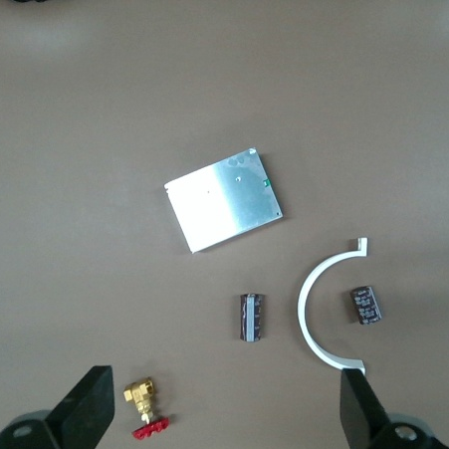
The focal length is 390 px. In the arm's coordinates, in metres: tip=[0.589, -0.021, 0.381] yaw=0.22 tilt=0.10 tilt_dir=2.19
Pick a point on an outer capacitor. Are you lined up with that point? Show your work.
Outer capacitor: at (251, 301)
Going straight down, the gripper lands at: (255, 287)
Offset right in the image ≈ -0.004 m
Offset up in the image ≈ -0.014 m
Image right, in the arm's axes = (cos(yaw), sin(yaw)) = (cos(0.22), sin(0.22)) = (0.976, 0.218)
Image up, in the arm's axes = (-sin(yaw), cos(yaw)) = (-0.218, 0.976)
Move = offset right * image right + offset up * image up = -0.004 * (0.976, 0.218) + (-0.014) * (-0.218, 0.976) = (-0.001, -0.015) m
Goal = tip + move = (0.589, -0.021) + (-0.001, -0.015) = (0.588, -0.036) m
Length of the move = sqrt((-0.001)^2 + (-0.015)^2) = 0.015 m
Lined up (within 0.02 m)? 0.015 < 0.02, so yes
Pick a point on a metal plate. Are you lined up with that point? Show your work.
Metal plate: at (224, 199)
Going straight down, the gripper lands at: (255, 287)
Offset right in the image ≈ -0.037 m
Offset up in the image ≈ 0.121 m
Image right, in the arm's axes = (cos(yaw), sin(yaw)) = (cos(0.22), sin(0.22)) = (0.976, 0.218)
Image up, in the arm's axes = (-sin(yaw), cos(yaw)) = (-0.218, 0.976)
Move = offset right * image right + offset up * image up = -0.037 * (0.976, 0.218) + 0.121 * (-0.218, 0.976) = (-0.062, 0.110) m
Goal = tip + move = (0.589, -0.021) + (-0.062, 0.110) = (0.527, 0.089) m
Length of the move = sqrt((-0.062)^2 + 0.110^2) = 0.126 m
Lined up (within 0.02 m)? 0.126 >= 0.02, so no
